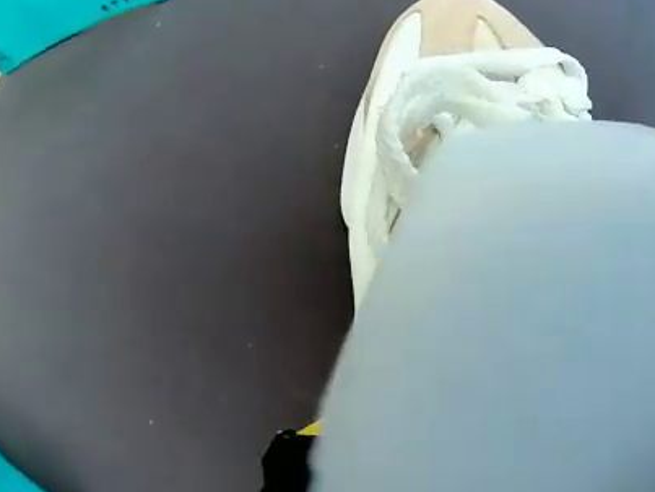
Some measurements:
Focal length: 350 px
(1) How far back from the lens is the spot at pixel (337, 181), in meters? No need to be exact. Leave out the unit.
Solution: 0.16
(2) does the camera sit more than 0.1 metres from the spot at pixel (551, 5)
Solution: yes
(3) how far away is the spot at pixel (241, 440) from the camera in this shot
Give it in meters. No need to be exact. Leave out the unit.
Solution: 0.15
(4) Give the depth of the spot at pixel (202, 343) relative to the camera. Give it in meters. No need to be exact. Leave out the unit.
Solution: 0.16
